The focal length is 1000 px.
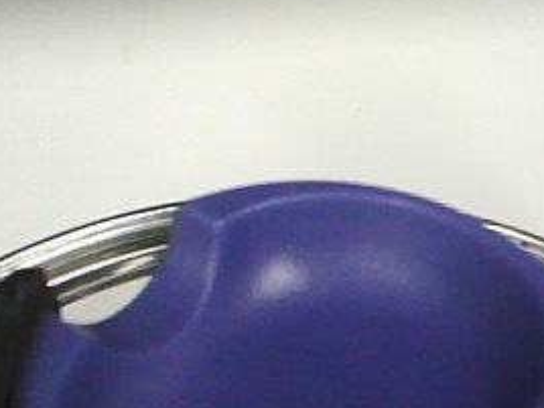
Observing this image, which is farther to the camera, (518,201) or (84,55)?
(518,201)

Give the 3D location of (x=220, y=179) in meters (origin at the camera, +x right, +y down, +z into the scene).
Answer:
(-0.023, -0.011, 0.456)

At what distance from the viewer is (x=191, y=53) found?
0.427 metres

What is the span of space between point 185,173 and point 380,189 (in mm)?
334

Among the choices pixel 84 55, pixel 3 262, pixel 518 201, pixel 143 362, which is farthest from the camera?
pixel 518 201

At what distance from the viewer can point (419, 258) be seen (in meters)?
0.117

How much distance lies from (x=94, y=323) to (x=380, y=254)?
3.3cm

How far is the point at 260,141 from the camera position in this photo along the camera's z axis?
1.478 feet

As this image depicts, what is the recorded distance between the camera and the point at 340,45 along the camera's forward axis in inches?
17.21

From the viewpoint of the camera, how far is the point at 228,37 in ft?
1.399

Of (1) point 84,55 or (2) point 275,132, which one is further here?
(2) point 275,132

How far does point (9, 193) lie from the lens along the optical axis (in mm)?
440

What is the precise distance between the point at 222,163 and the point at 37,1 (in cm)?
10.8

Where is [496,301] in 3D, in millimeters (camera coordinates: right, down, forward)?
(25, 11, 111)

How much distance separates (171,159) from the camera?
447mm

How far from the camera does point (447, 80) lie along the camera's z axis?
45.3 cm

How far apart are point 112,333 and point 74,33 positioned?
1.056ft

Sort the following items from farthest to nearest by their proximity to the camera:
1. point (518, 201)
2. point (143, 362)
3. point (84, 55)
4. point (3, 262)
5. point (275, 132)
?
point (518, 201) → point (275, 132) → point (84, 55) → point (3, 262) → point (143, 362)

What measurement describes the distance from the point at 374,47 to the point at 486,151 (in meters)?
0.078

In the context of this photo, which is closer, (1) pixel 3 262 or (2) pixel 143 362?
(2) pixel 143 362

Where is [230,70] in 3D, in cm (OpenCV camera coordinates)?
(-1.8, -5.8, 43.3)

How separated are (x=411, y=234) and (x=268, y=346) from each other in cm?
2.1

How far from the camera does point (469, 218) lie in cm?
11.9
